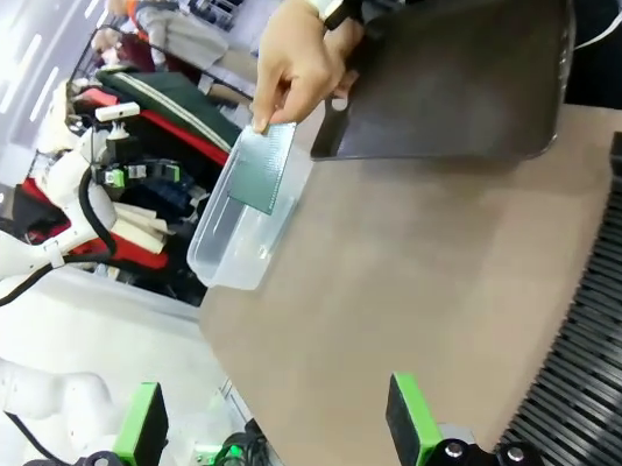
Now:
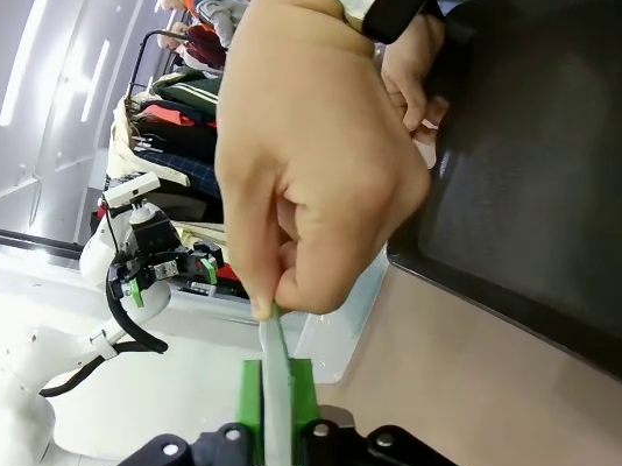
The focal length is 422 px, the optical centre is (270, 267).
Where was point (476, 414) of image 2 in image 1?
[367, 266]
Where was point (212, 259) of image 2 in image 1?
[174, 166]
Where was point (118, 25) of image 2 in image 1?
[52, 22]
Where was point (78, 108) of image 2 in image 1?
[1, 97]
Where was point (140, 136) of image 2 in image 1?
[75, 115]
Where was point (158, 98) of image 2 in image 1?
[99, 84]
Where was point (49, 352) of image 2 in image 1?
[7, 251]
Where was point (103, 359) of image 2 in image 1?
[51, 267]
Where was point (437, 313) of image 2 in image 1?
[336, 215]
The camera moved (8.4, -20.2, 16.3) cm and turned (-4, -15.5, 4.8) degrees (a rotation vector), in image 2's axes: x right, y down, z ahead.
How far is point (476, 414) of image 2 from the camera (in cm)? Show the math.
In image 1: (367, 266)
Lens distortion: too large to triangulate
Estimated depth: about 36.3 cm
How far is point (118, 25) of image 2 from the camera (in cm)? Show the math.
In image 1: (52, 22)
Lens distortion: too large to triangulate
Estimated depth: about 466.1 cm
